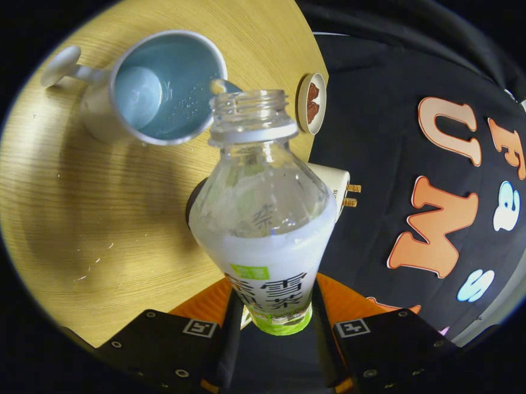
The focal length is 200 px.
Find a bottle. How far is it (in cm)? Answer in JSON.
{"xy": [265, 209], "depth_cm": 6.9}
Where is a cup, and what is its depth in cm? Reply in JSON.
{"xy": [159, 91], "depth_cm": 14.3}
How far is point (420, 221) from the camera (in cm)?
50.5
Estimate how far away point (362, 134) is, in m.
0.61
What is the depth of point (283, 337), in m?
0.64
